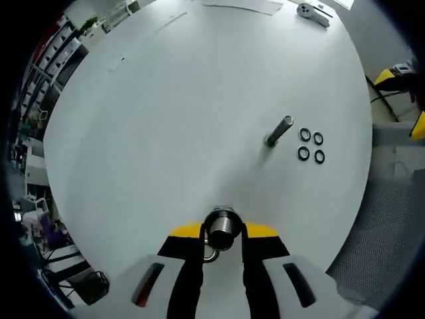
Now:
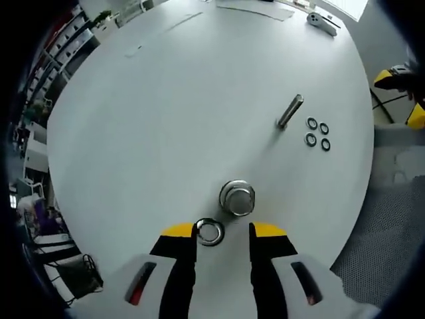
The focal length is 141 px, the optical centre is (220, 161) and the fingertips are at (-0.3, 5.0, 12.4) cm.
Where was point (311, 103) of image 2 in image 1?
[303, 112]
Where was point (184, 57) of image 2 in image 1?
[171, 64]
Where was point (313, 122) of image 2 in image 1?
[306, 133]
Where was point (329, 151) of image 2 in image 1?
[323, 163]
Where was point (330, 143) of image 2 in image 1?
[324, 154]
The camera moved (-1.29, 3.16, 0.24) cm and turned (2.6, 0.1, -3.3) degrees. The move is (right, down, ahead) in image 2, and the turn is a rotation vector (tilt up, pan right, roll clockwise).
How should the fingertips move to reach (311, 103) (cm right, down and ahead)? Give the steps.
Match in image 1: (303, 112)
Lens distortion: too large to triangulate
Estimated depth ≈ 17.3 cm
Right of the camera ≈ 14.2 cm
Down from the camera ≈ -9.1 cm
Offset = (right, down, depth) - fingertips = (14.2, -9.1, 17.3) - (-0.3, 5.0, 12.4) = (14.5, -14.1, 4.9) cm
Is that point where the fingertips would close? no
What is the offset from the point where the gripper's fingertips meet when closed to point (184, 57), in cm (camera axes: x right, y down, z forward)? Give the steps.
Match in image 1: (171, 64)
Lens distortion: too large to triangulate
Estimated depth ≈ 20.6 cm
Right of the camera ≈ -6.8 cm
Down from the camera ≈ -19.6 cm
Offset = (right, down, depth) - fingertips = (-6.8, -19.6, 20.6) - (-0.3, 5.0, 12.4) = (-6.5, -24.6, 8.2) cm
Is that point where the fingertips would close? no
